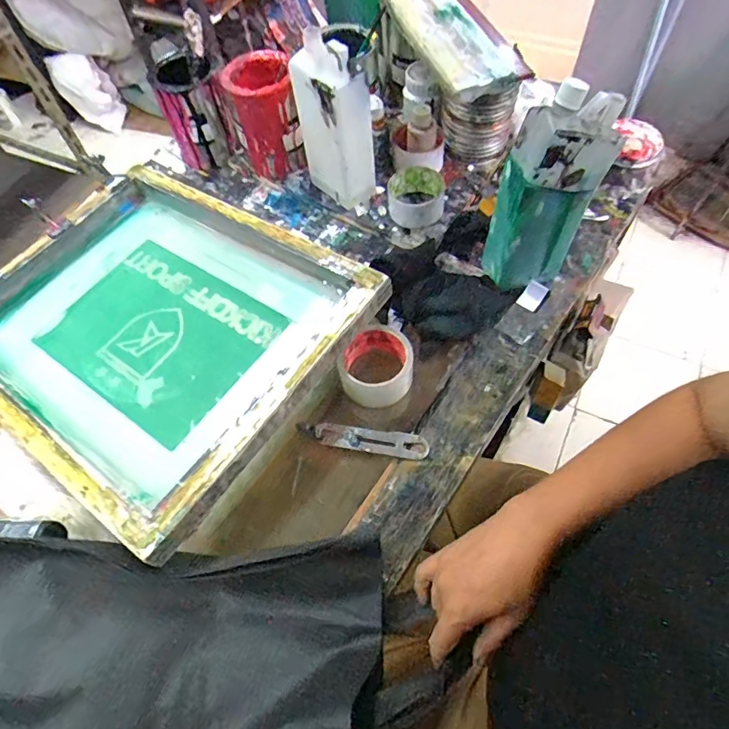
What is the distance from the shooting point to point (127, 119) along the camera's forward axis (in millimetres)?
2142

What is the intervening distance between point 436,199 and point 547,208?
0.218 m

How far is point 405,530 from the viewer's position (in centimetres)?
53.5

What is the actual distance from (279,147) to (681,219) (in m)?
1.618

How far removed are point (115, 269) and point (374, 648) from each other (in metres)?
0.620

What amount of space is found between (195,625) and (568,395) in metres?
0.579

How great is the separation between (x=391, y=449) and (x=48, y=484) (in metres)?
0.417

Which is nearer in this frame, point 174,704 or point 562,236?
point 174,704

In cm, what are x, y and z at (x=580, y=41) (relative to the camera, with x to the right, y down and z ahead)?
(90.5, -135.6, 203.1)

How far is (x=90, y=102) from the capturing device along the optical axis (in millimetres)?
2246

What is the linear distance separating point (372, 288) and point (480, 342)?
17.1cm

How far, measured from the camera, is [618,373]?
5.263ft

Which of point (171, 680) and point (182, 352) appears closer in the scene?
point (171, 680)

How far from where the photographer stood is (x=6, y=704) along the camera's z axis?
1.471 ft

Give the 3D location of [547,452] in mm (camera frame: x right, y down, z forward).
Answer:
(564, 270, 1491)

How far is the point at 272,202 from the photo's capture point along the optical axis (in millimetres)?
791

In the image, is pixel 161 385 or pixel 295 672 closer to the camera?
pixel 295 672

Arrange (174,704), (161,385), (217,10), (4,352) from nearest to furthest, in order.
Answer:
(174,704), (161,385), (4,352), (217,10)

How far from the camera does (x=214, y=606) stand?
1.617 feet

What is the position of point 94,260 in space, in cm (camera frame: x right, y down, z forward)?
(-40.3, -15.5, 72.4)

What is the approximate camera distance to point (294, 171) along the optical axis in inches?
31.00

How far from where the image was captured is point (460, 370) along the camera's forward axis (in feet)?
2.104

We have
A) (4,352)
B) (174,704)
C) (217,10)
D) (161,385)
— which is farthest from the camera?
(217,10)
